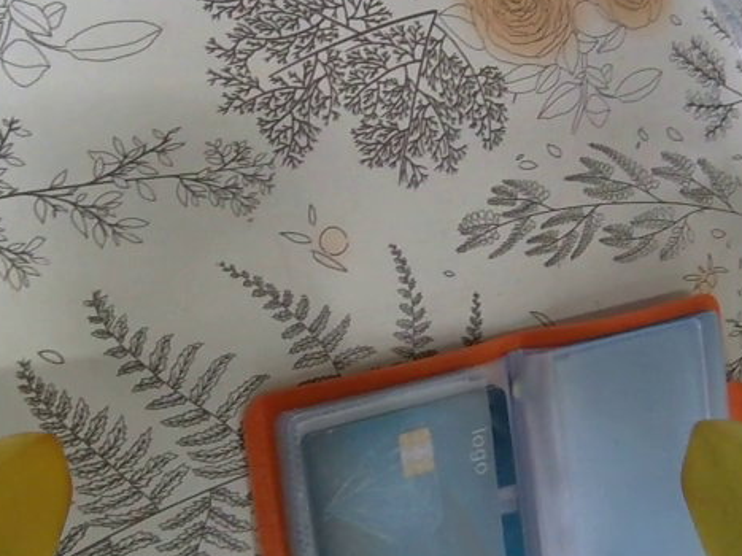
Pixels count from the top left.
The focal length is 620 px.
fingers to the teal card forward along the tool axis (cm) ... 3.7
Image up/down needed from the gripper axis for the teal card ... down
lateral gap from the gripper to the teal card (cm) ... 0.6 to the right
